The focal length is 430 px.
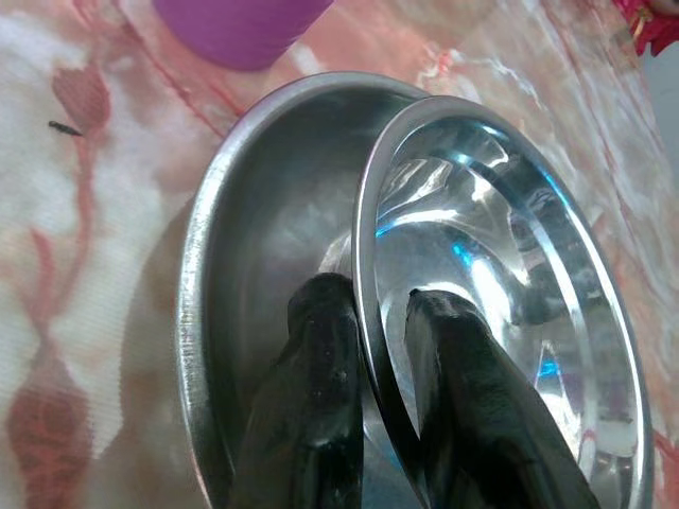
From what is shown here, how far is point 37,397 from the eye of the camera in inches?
3.73

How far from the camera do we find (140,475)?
0.332ft

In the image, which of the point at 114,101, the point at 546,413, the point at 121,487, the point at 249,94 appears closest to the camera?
the point at 546,413

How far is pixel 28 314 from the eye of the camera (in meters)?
0.10

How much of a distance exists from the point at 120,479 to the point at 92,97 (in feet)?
0.35

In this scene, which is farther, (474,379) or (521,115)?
(521,115)

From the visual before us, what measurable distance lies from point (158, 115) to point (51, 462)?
0.10 meters

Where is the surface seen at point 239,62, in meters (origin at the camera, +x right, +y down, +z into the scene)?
(-0.039, -0.072, 0.157)

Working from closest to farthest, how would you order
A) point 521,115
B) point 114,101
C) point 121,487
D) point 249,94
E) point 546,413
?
point 546,413, point 121,487, point 114,101, point 249,94, point 521,115

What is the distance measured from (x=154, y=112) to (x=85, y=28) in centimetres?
3.3

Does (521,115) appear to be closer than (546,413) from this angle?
No

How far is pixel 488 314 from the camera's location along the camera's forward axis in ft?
0.60

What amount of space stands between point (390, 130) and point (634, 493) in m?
0.15

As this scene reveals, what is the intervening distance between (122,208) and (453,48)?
0.805 ft

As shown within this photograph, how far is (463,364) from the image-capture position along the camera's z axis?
68mm

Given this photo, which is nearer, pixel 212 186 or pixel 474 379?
pixel 474 379

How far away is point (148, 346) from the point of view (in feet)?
0.37

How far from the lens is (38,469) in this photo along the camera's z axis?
0.09m

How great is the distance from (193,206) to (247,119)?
33mm

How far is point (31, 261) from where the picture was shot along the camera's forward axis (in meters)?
0.10

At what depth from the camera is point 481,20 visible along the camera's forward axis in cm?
32.8

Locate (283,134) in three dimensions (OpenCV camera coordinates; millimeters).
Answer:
(-19, -38, 134)

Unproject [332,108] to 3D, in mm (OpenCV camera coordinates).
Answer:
(-4, -52, 150)
